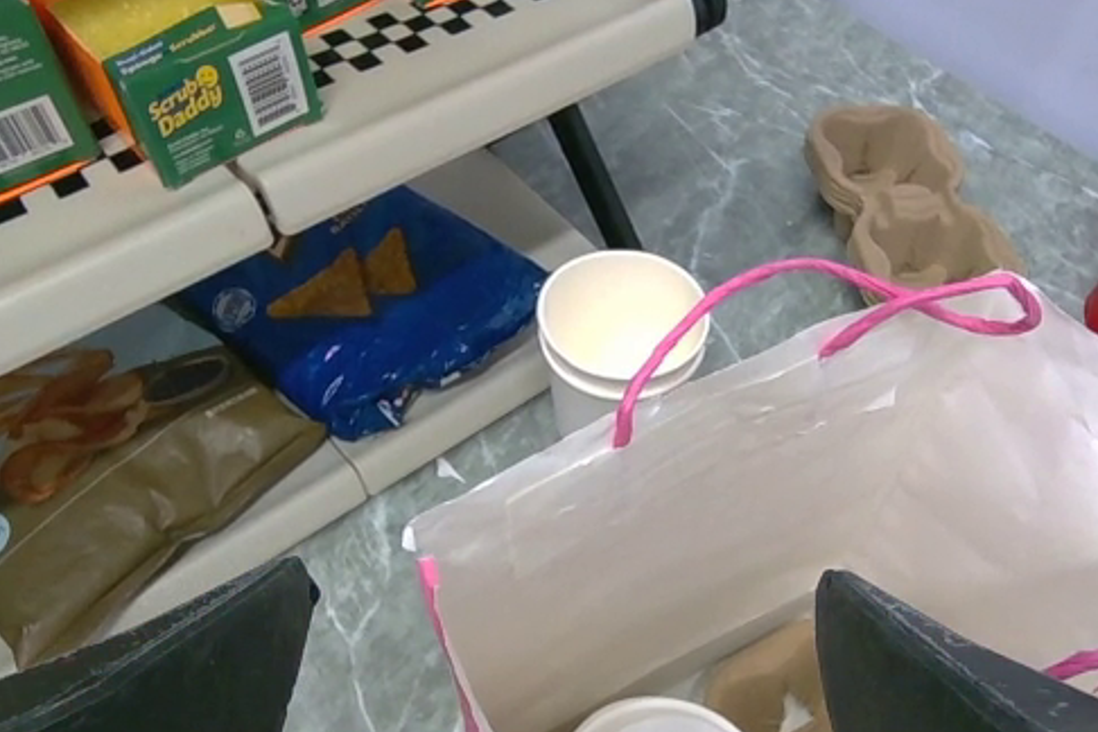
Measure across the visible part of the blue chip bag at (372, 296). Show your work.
Actual span ~ 16.3 cm
Opposite edges: (265, 377), (470, 224)
Apparent span = sqrt((470 - 265)**2 + (377 - 224)**2) = 256 px
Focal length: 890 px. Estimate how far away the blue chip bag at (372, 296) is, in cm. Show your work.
Depth = focal length * actual span / apparent span = 890 * 16.3 / 256 = 56.7 cm
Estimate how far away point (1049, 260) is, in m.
0.670
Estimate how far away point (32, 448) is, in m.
0.462
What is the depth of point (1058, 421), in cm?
29.0
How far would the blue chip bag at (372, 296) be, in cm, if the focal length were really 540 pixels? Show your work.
Depth = focal length * actual span / apparent span = 540 * 16.3 / 256 = 34.4 cm
